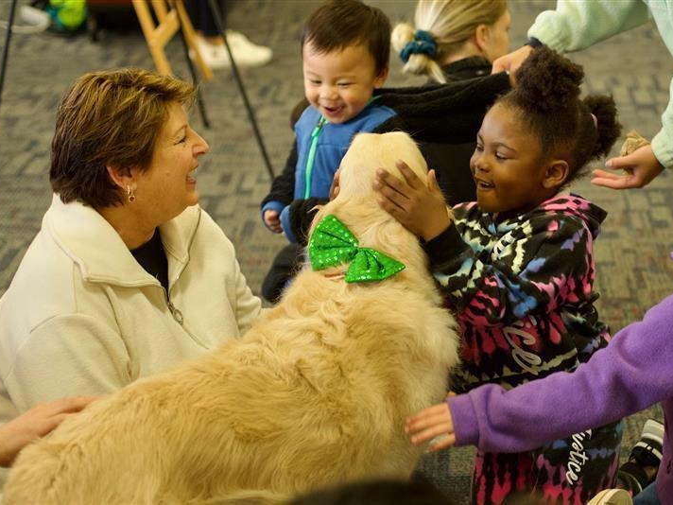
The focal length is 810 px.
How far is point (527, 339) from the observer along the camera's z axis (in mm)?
1641

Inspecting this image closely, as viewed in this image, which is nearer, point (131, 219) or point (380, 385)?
point (380, 385)

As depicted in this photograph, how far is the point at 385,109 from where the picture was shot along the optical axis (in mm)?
2145

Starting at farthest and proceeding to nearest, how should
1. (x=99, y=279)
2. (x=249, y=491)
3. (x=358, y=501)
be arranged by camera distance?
(x=99, y=279) → (x=249, y=491) → (x=358, y=501)

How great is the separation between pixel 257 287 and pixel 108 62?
2686 millimetres

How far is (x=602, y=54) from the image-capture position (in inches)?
197

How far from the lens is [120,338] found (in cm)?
164

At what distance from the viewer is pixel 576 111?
1656mm

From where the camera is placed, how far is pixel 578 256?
155 cm

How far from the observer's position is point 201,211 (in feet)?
6.56

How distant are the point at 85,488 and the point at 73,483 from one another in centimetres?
2

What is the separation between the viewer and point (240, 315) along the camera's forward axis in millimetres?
2025

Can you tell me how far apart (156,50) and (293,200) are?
1848mm

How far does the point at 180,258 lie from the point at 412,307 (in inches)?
23.5

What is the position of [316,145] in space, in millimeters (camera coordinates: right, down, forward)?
(-55, -292, 2212)

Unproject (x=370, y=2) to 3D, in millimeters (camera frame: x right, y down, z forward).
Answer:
(249, -1851, 6009)

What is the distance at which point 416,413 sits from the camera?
1.50m

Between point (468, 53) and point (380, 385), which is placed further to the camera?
point (468, 53)

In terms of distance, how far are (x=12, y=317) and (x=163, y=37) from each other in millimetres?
2610

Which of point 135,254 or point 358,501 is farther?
point 135,254

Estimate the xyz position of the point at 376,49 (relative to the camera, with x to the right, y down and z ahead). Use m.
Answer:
(0.11, -0.54, 2.17)

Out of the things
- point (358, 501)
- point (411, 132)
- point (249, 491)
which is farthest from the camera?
point (411, 132)

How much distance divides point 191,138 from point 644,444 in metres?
1.39
